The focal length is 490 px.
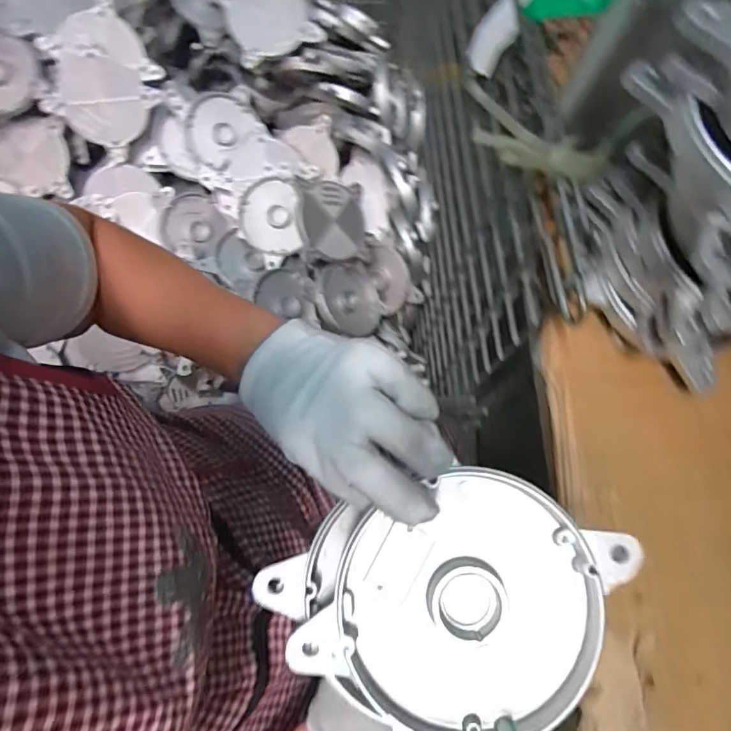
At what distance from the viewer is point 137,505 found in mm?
254

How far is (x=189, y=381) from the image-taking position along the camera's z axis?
884 millimetres

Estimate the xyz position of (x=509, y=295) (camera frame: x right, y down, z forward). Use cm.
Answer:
(15.4, -7.5, 52.1)

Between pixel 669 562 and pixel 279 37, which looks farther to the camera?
pixel 279 37

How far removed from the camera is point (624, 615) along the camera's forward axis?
14.26 inches

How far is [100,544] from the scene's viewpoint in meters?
0.235

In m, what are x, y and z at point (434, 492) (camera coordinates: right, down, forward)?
(0.037, 0.069, 0.265)

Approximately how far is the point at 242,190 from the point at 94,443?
0.739m

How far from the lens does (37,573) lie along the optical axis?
0.214 meters

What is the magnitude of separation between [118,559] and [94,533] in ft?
0.060

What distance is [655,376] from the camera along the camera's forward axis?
0.428 meters

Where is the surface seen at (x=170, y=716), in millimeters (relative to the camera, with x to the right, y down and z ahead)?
(-93, 167, 231)

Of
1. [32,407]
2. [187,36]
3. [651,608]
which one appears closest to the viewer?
[32,407]

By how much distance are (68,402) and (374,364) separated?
0.157m

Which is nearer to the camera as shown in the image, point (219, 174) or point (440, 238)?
point (440, 238)

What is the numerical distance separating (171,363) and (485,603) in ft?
2.425

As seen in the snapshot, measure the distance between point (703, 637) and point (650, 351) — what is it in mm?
219

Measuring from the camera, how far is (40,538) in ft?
0.714

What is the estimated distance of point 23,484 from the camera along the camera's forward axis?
212 millimetres

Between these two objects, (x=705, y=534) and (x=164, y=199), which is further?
(x=164, y=199)

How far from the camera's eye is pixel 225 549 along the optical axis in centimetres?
38.5

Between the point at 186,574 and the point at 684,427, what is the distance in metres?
0.402

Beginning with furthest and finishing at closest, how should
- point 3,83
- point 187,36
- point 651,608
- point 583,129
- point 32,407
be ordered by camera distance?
point 187,36
point 3,83
point 583,129
point 651,608
point 32,407
